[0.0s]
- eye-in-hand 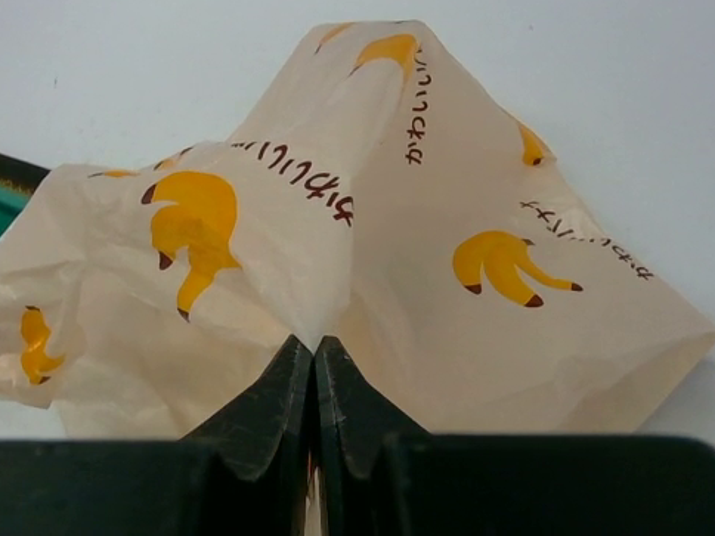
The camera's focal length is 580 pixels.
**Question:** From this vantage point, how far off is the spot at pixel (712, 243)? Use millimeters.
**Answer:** Roughly 377 millimetres

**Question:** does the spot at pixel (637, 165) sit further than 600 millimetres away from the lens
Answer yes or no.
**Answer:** No

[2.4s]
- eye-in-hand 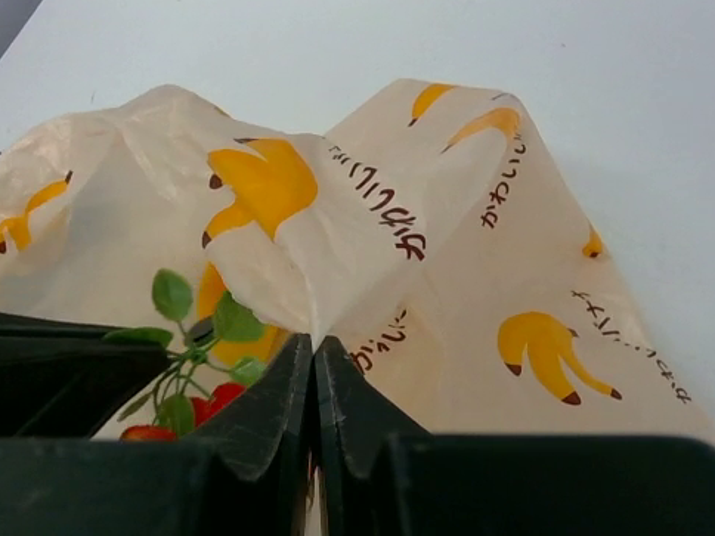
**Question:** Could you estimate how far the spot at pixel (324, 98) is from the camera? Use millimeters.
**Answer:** Roughly 515 millimetres

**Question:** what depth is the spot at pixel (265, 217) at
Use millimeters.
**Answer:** Roughly 159 millimetres

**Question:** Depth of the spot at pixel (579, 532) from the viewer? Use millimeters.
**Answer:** Roughly 31 millimetres

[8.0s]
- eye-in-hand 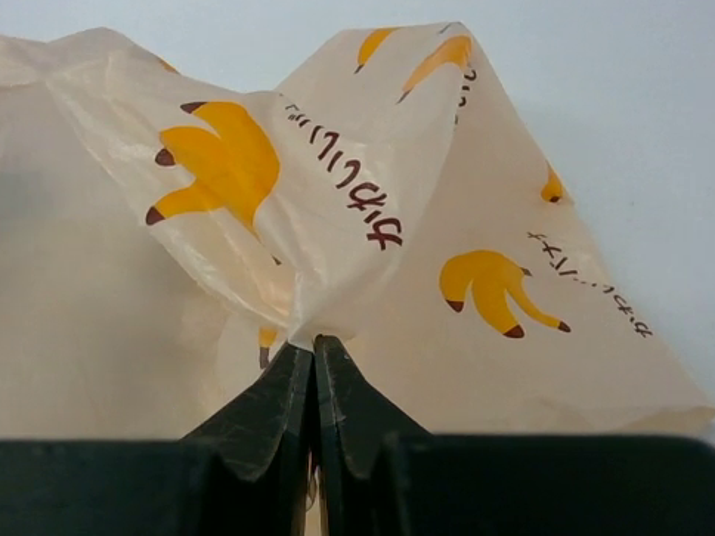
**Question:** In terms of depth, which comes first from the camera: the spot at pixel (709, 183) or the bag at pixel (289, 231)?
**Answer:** The bag at pixel (289, 231)

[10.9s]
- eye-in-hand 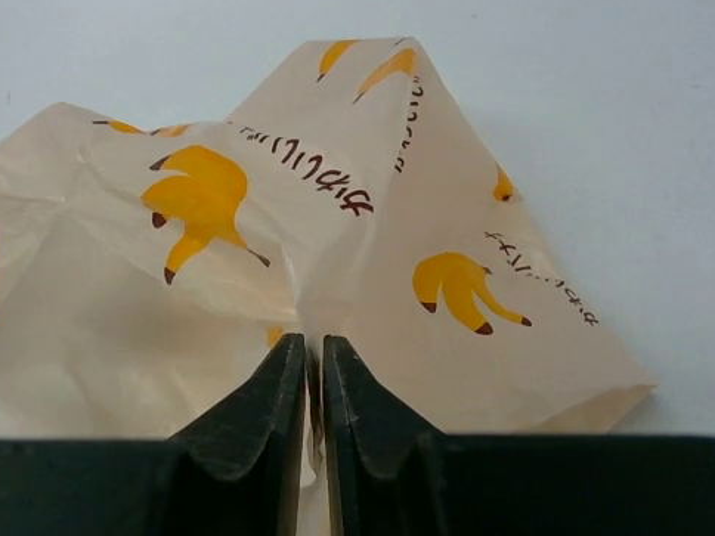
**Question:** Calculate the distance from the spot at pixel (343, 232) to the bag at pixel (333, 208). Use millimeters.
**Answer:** Roughly 12 millimetres

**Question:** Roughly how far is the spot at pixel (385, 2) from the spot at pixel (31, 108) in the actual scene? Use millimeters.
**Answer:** Roughly 358 millimetres

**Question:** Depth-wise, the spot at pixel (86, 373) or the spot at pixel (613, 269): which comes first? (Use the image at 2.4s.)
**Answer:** The spot at pixel (86, 373)

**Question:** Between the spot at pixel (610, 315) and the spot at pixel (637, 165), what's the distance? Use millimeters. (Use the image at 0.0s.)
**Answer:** Roughly 123 millimetres

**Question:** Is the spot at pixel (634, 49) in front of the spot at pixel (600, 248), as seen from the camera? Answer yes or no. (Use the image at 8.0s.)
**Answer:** No

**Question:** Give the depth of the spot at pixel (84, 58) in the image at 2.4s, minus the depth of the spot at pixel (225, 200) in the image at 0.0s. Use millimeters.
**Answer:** 471 millimetres

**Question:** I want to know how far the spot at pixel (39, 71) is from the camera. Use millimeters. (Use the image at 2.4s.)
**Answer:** Roughly 645 millimetres

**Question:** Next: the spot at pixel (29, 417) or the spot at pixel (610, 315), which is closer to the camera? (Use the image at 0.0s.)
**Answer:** The spot at pixel (610, 315)

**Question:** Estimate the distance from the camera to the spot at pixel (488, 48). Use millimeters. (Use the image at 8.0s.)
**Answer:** Roughly 439 millimetres

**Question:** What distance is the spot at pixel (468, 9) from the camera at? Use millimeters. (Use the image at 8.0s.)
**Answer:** Roughly 458 millimetres

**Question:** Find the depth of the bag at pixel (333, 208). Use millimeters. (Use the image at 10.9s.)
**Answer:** Roughly 164 millimetres

